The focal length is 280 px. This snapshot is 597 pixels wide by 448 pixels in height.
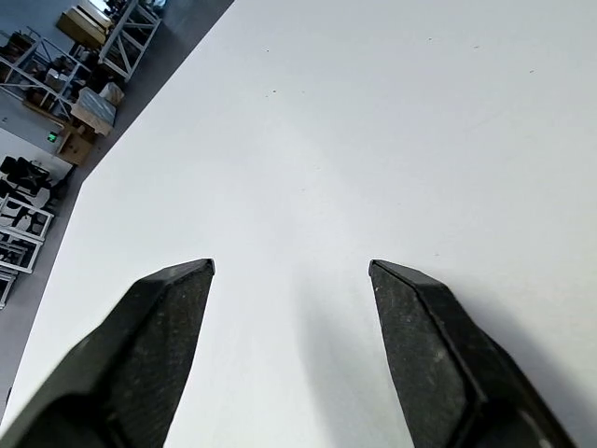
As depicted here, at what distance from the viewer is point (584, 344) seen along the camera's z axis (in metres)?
0.066

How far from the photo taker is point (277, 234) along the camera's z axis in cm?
14.7

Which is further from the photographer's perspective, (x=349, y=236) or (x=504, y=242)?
(x=349, y=236)

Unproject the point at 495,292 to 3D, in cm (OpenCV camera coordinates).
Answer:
(5.6, 1.4, 8.0)

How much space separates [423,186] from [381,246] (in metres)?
0.028

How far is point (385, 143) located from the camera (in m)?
0.126

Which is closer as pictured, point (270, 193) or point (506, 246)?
point (506, 246)

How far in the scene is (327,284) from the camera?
0.386 feet

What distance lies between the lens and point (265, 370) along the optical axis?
0.394ft

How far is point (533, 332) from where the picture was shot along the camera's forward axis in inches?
2.85

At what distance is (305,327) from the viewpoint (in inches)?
4.58

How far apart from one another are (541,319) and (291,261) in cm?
9.1

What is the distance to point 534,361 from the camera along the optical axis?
0.071 meters

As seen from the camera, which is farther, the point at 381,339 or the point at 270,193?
the point at 270,193

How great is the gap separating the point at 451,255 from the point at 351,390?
5.6 centimetres

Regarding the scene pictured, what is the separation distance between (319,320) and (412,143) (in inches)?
3.25

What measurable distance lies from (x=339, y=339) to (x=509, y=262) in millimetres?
60

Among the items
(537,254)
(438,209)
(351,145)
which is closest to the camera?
(537,254)

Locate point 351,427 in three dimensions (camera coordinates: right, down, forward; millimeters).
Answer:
(17, 58, 90)

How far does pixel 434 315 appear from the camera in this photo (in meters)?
0.061

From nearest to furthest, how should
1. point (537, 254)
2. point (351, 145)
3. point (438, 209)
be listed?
point (537, 254) → point (438, 209) → point (351, 145)

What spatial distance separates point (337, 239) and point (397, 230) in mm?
26

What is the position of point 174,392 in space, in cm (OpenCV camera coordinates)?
(-3.2, 3.8, 7.3)
